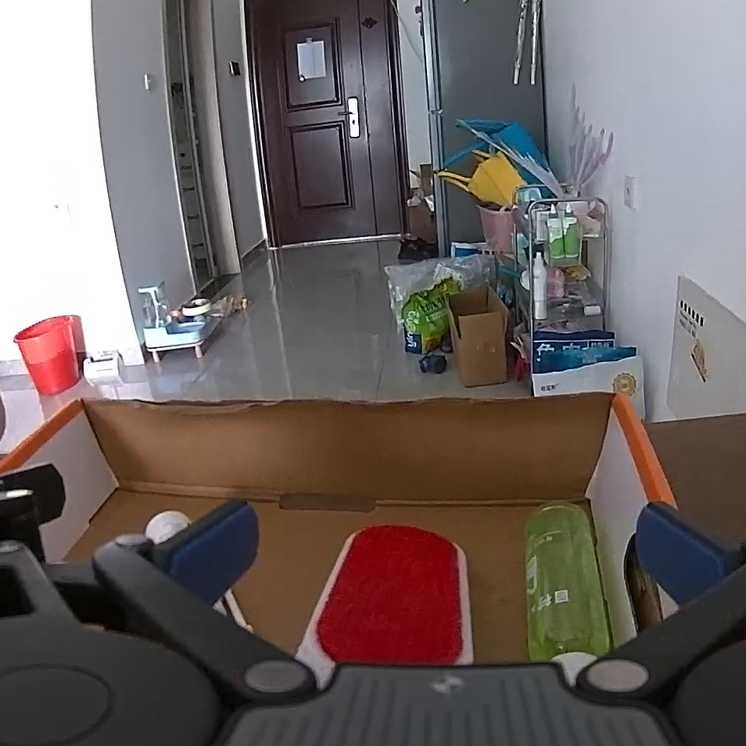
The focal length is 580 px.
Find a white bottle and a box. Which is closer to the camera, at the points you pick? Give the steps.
White bottle: pixel (540, 267), depth ≈ 180.0 cm
Box: pixel (479, 317), depth ≈ 205.6 cm
Depths: 180.0 < 205.6
Answer: white bottle
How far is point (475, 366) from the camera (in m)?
2.130
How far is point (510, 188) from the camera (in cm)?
231.2
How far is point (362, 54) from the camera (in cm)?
396.8
